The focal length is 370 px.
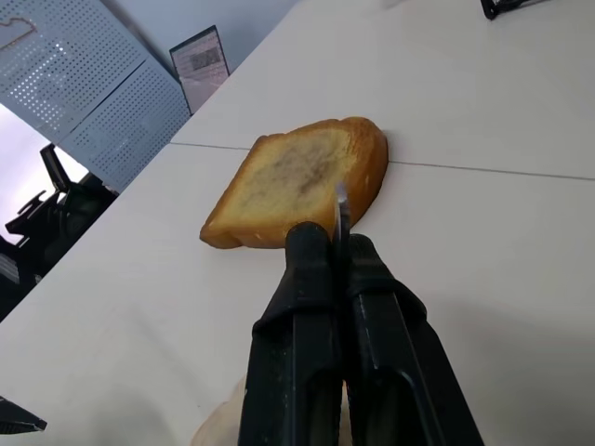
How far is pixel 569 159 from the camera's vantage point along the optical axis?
169 mm

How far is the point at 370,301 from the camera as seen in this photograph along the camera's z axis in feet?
0.219

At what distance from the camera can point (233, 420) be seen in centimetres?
17.2

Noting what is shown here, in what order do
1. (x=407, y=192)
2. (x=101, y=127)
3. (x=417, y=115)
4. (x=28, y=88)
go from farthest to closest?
(x=101, y=127), (x=28, y=88), (x=417, y=115), (x=407, y=192)

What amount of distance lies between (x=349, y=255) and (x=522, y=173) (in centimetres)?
14.4

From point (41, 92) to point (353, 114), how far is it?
4.380 ft

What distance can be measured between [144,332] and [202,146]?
0.298 metres

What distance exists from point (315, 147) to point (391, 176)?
6.8 centimetres

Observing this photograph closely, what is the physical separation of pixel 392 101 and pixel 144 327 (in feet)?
0.887

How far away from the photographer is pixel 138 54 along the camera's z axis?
4.479 feet

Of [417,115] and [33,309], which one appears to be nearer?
[417,115]

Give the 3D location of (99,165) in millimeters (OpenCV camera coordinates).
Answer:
(-743, -217, 1387)

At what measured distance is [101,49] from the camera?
129.4 cm

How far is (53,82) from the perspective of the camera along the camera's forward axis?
4.068 ft

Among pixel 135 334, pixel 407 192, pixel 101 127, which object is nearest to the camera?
pixel 407 192

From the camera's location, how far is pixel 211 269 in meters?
0.292

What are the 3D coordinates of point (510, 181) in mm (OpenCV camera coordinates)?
(108, -20, 180)

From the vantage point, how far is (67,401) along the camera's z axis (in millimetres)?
293

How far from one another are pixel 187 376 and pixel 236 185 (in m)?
0.160

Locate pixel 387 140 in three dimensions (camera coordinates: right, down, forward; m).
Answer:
(0.066, -0.058, 0.258)

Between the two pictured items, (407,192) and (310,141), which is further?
(310,141)

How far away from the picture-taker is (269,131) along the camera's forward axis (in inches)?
15.79
